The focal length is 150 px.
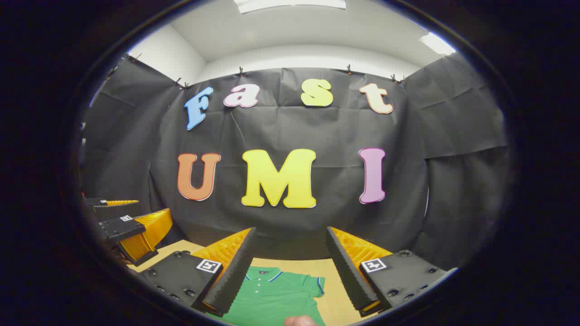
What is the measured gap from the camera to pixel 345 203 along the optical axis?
625 millimetres

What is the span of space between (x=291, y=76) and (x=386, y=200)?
106.9 centimetres

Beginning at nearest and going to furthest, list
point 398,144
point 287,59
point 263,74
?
point 398,144, point 263,74, point 287,59

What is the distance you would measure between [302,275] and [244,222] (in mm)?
405

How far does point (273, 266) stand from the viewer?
21.92 inches

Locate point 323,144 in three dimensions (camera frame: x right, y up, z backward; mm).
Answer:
(167, 129, -708)

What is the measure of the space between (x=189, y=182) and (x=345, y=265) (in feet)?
2.745

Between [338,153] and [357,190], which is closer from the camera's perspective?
[357,190]

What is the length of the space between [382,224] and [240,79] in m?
1.392

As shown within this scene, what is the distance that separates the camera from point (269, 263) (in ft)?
1.884

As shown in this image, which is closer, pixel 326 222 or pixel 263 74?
pixel 326 222

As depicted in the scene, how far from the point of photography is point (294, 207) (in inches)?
25.10

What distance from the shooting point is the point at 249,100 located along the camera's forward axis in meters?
0.783

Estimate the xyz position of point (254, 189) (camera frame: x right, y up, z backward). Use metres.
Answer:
(-0.168, -0.121, -0.660)

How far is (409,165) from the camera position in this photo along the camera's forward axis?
652 millimetres

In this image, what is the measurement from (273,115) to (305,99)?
233mm

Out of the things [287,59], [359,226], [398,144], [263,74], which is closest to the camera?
[359,226]

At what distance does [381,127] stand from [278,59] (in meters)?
1.120

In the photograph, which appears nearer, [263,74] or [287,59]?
[263,74]

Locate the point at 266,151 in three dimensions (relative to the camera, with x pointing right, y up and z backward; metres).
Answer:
(-0.117, 0.083, -0.702)

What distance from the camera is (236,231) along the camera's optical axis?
0.624 metres

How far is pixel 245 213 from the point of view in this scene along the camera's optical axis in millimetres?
639

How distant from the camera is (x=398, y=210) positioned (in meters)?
0.606
